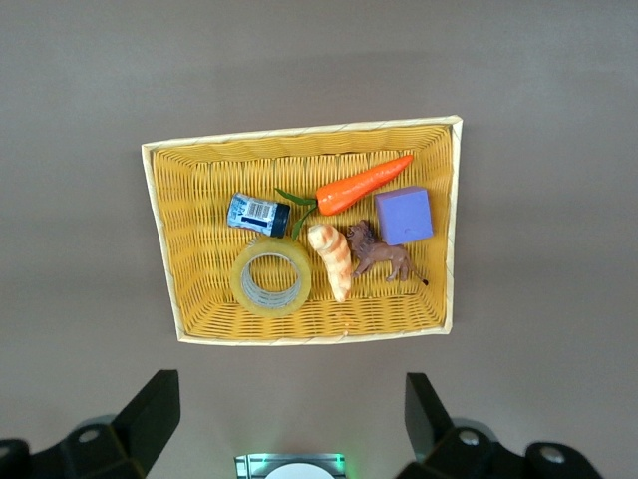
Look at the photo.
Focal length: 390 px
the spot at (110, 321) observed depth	60.0 centimetres
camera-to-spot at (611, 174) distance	53.0 centimetres
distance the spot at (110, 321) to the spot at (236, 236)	25.1 centimetres
